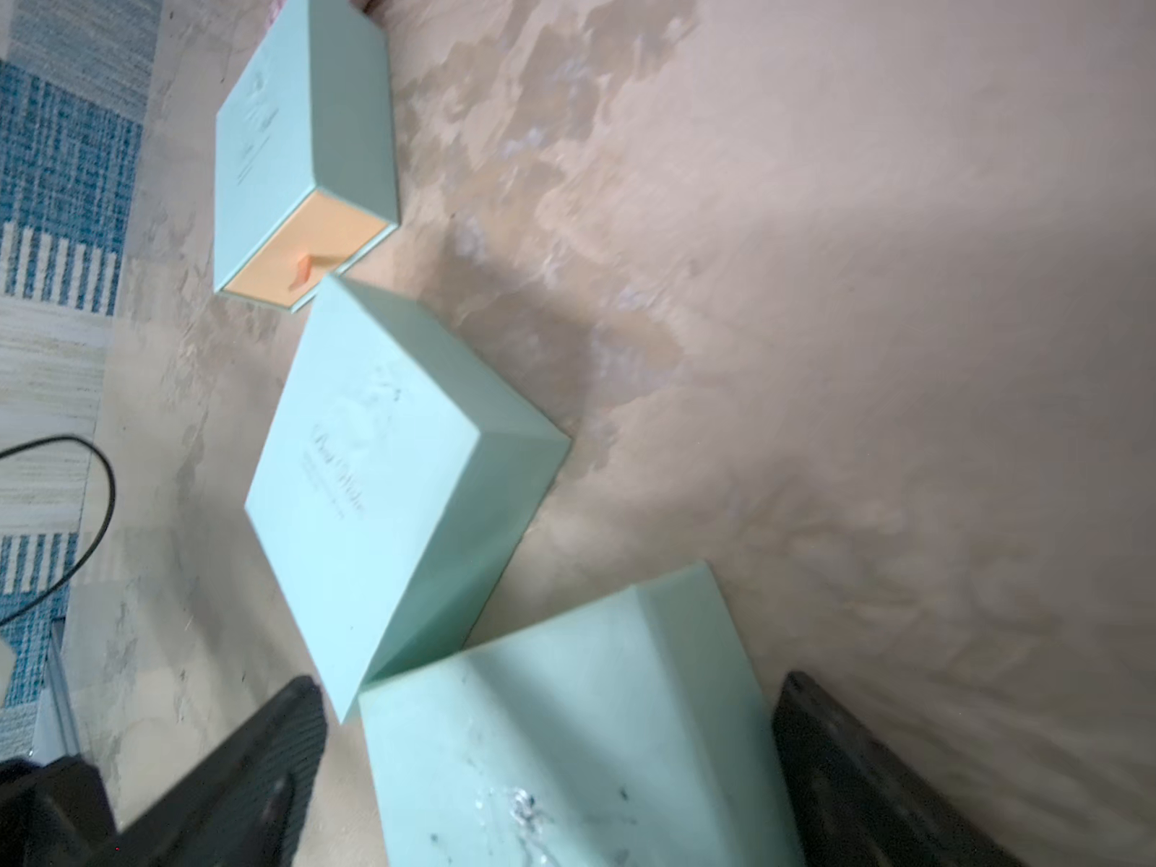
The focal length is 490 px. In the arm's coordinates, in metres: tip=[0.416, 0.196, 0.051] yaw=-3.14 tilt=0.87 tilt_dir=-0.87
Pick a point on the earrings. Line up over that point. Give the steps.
Earrings: at (522, 807)
Spot straight below the gripper: (548, 707)
Offset right in the picture ≈ -0.005 m
Offset up in the picture ≈ -0.018 m
Picture right, in the arm's axes = (cos(yaw), sin(yaw)) = (cos(-3.14), sin(-3.14)) = (-1.000, -0.002)
Picture up, in the arm's axes = (-sin(yaw), cos(yaw)) = (0.002, -1.000)
Move = offset right × picture right + offset up × picture up = -0.005 × (-1.000, -0.002) + (-0.018) × (0.002, -1.000) = (0.005, 0.018) m
Goal = tip + move = (0.416, 0.196) + (0.005, 0.018) = (0.421, 0.214) m
Length of the move = √(0.005² + 0.018²) = 0.019 m
Lined up to begin with (within 0.02 m)? 0.019 < 0.02, so yes
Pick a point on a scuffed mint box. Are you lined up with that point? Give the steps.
Scuffed mint box: at (610, 713)
Spot straight below the gripper: (548, 707)
Offset right in the picture ≈ 0.015 m
Offset up in the picture ≈ 0.003 m
Picture right, in the arm's axes = (cos(yaw), sin(yaw)) = (cos(-3.14), sin(-3.14)) = (-1.000, -0.002)
Picture up, in the arm's axes = (-sin(yaw), cos(yaw)) = (0.002, -1.000)
Move = offset right × picture right + offset up × picture up = 0.015 × (-1.000, -0.002) + 0.003 × (0.002, -1.000) = (-0.015, -0.003) m
Goal = tip + move = (0.416, 0.196) + (-0.015, -0.003) = (0.401, 0.193) m
Length of the move = √((-0.015)² + (-0.003)²) = 0.015 m
Lined up (within 0.02 m)? 0.015 < 0.02, so yes
